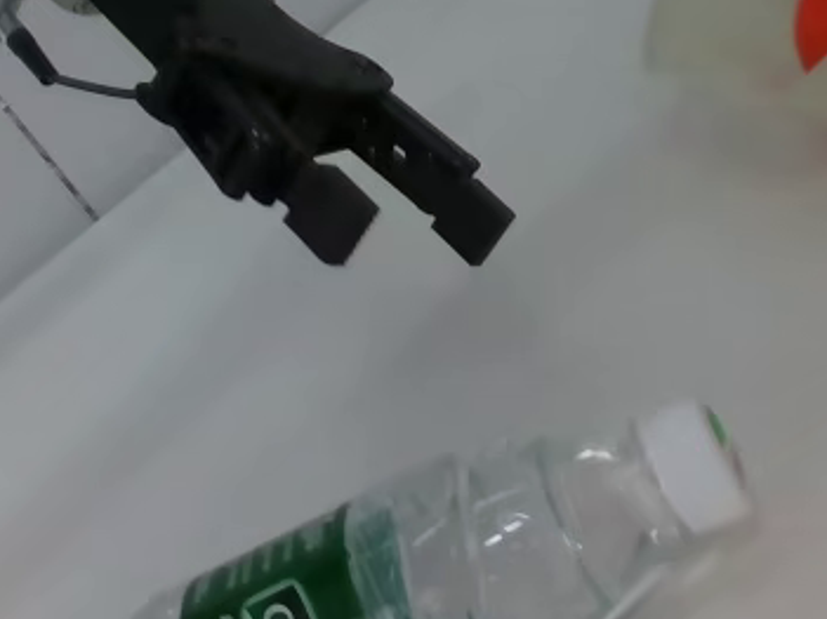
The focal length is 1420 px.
- After swapping the white cap at (691, 457) with the bottle at (467, 575), is the bottle at (467, 575) on the right or left side of the white cap at (691, 457), as seen by the camera?
= right
- If a scanner read this picture from top to bottom, which of the bottle at (467, 575) or the white cap at (691, 457) would get scanned first?
= the white cap
- To have a horizontal scan of the image reach the white cap at (691, 457) only after the bottle at (467, 575), should it begin at the left or right edge?
= left
